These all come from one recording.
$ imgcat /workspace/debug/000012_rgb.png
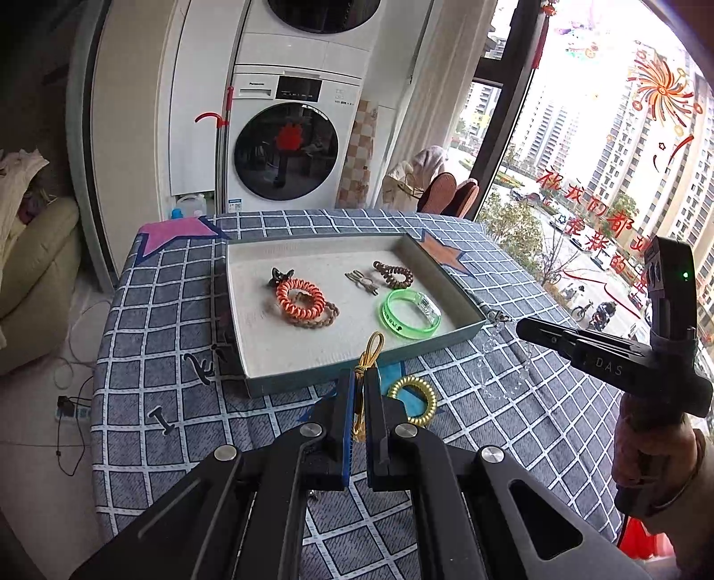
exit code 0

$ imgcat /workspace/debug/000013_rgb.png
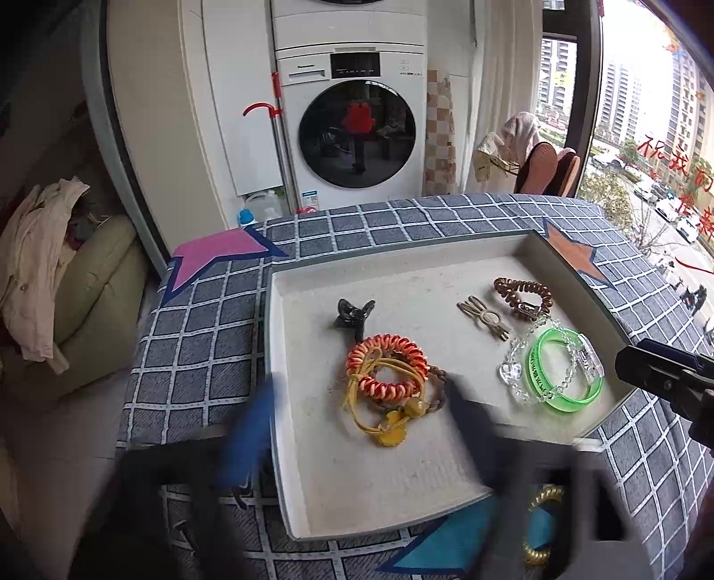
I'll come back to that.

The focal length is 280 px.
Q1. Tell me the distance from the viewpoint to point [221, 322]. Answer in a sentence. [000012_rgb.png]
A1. Along the camera's viewing axis, point [221, 322] is 274 millimetres out.

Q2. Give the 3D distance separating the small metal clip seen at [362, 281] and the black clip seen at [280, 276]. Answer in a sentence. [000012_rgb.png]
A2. The estimated distance from the black clip seen at [280, 276] to the small metal clip seen at [362, 281] is 111 millimetres.

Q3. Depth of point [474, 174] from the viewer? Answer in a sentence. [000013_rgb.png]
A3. In camera coordinates, point [474, 174] has a depth of 909 millimetres.

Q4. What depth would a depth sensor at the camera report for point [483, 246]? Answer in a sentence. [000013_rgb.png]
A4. The distance from the camera to point [483, 246] is 267 millimetres.

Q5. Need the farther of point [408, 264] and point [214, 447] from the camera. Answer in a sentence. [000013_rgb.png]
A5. Of point [408, 264] and point [214, 447], the more remote from the camera is point [408, 264].

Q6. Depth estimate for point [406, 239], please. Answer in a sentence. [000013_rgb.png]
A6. Judging by eye, point [406, 239] is 311 millimetres from the camera.

